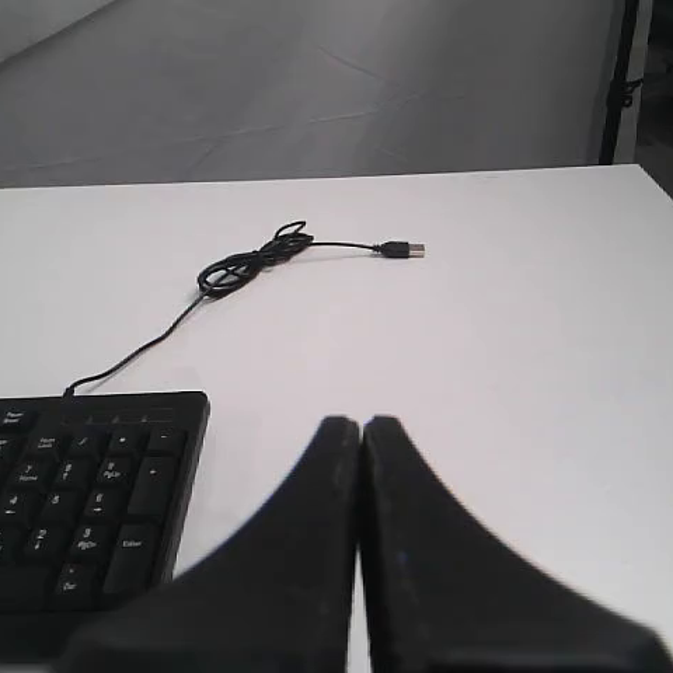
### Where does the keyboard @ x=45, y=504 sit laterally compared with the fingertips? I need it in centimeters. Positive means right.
-13.6

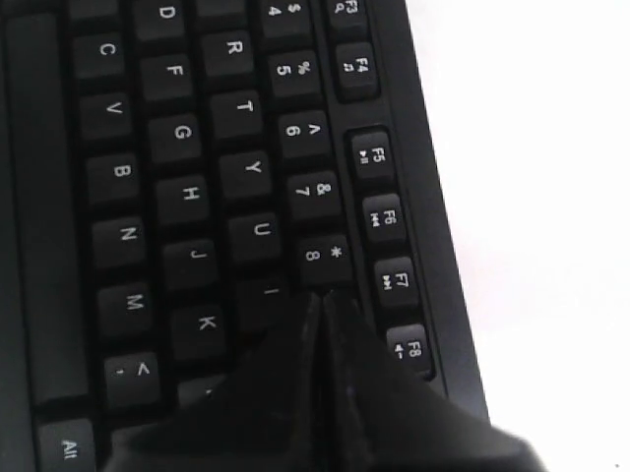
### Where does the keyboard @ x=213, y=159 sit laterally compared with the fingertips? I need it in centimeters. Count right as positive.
-3.0

